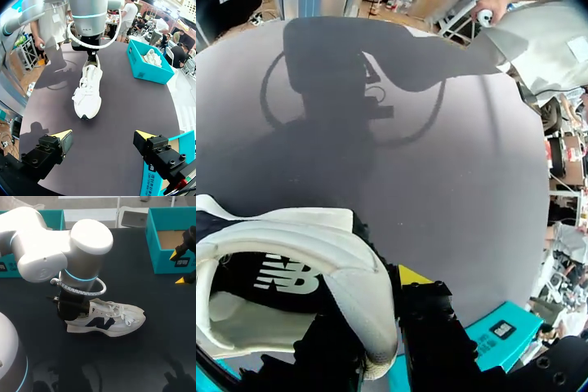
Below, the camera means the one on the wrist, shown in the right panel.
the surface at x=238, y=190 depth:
14.5 cm
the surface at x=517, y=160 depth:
31.4 cm
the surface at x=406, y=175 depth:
21.8 cm
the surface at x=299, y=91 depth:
16.5 cm
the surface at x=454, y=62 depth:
24.8 cm
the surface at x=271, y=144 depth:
15.9 cm
